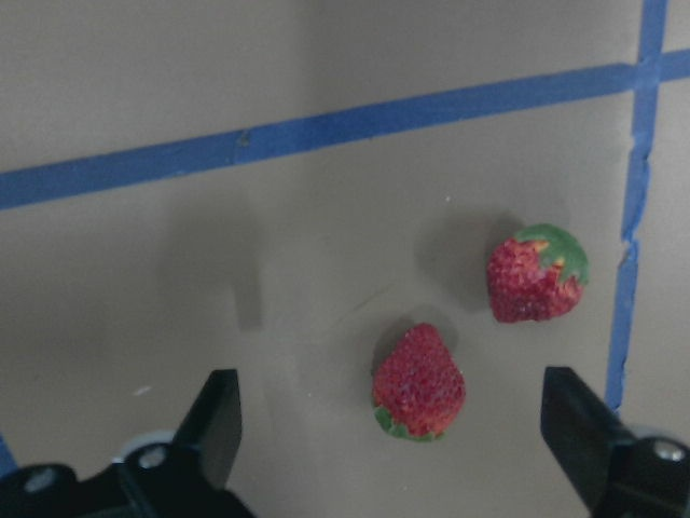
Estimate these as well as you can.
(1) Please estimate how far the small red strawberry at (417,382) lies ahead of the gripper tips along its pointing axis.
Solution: 6 mm
